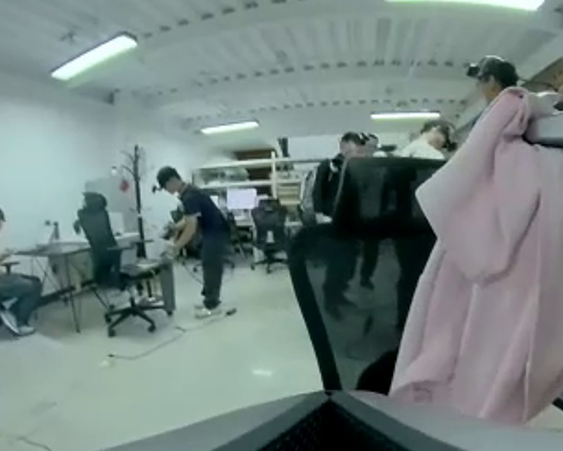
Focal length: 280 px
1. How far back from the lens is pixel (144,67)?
339 cm.
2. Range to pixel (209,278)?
269 cm.
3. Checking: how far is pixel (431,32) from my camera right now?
249 cm.
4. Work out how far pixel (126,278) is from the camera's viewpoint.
224 cm.
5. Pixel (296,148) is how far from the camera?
470 cm.
